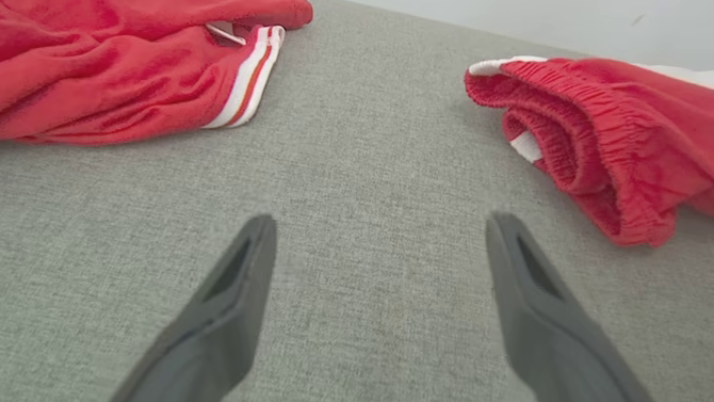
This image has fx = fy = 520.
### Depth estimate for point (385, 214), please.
0.225 meters.

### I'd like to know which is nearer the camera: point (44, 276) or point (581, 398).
Point (581, 398).

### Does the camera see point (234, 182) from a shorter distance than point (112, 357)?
No.

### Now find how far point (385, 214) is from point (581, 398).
0.160 meters.

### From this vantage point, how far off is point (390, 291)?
0.199 meters.

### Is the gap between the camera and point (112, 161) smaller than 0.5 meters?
Yes.

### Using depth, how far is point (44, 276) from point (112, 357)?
0.043 meters.

